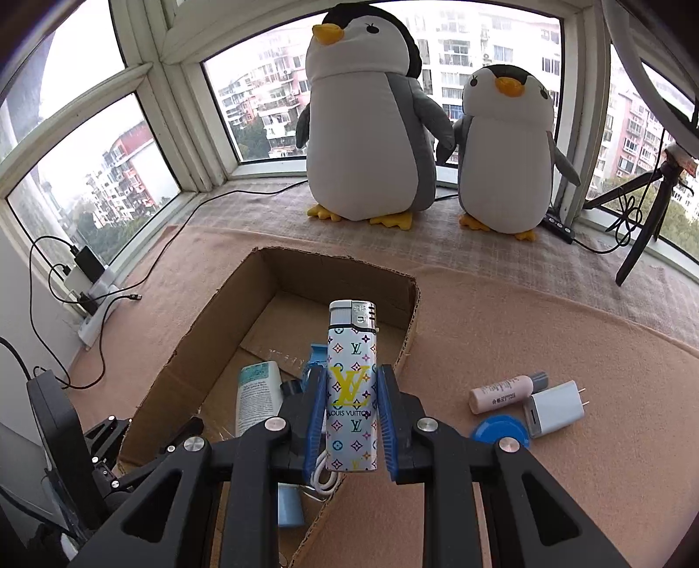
Operator: Does the round blue lid at pixel (x=500, y=431) lie farther from the camera than point (x=342, y=284)?
Robot: No.
Operator: Judging by depth only, is point (x=216, y=363) nearer to the viewer than the white plug-in charger block at pixel (x=553, y=409)?
Robot: No.
Operator: What's the distance to the grey cap at pixel (x=539, y=382) from the camera position? Answer in cm. Just the number.
Robot: 17
Operator: please estimate depth for point (x=446, y=306)
Answer in cm. Just the number.
Robot: 25
Operator: is point (x=316, y=185) further away than 20 cm from cam
Robot: Yes.
